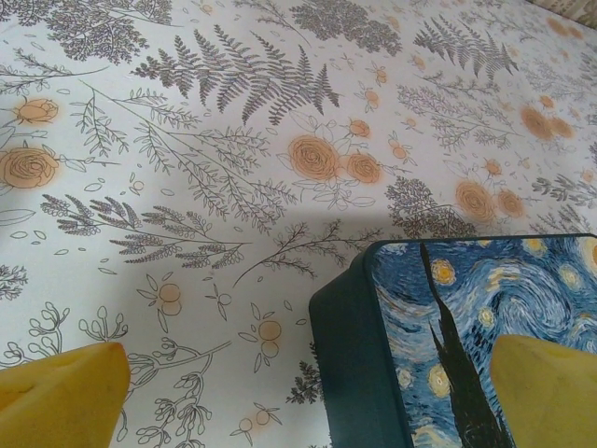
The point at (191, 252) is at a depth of 20.7 cm.
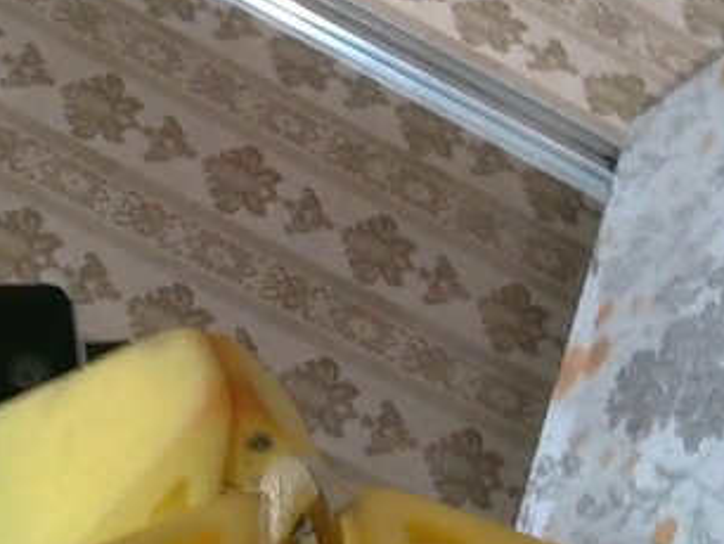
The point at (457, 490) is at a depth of 78.2 cm.
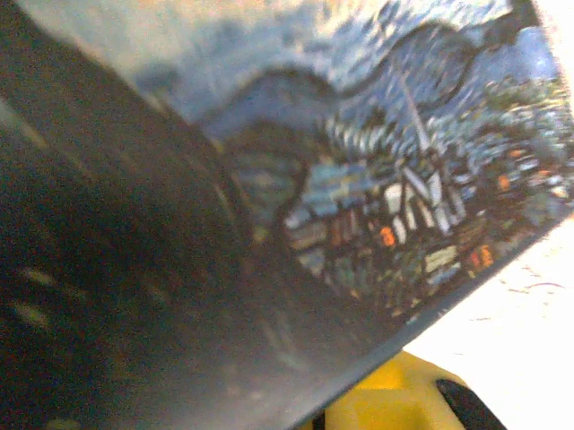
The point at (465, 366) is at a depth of 16.8 cm.
